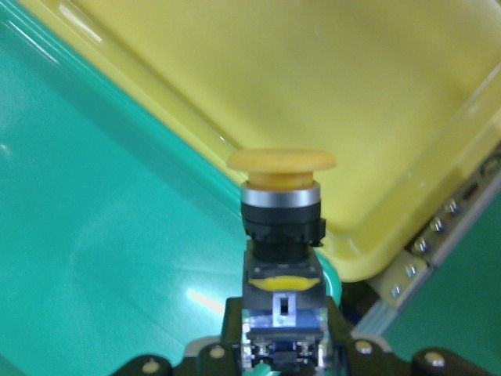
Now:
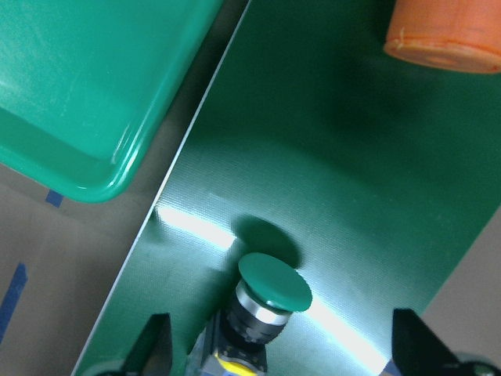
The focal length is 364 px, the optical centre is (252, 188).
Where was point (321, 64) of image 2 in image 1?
out of view
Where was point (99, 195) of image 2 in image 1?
out of view
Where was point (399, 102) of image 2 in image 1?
out of view
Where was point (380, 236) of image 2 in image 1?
out of view
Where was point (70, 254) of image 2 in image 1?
out of view
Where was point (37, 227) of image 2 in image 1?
out of view
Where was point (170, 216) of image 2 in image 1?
out of view
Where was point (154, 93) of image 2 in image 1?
out of view
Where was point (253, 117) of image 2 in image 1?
out of view
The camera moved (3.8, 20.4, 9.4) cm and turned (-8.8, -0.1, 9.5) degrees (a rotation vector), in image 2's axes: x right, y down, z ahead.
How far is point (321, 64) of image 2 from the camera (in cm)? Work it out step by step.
In image 1: out of view, so can't triangulate
Estimated depth ≈ 16.0 cm
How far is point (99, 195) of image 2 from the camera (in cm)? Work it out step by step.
In image 1: out of view, so can't triangulate
Estimated depth ≈ 21.8 cm
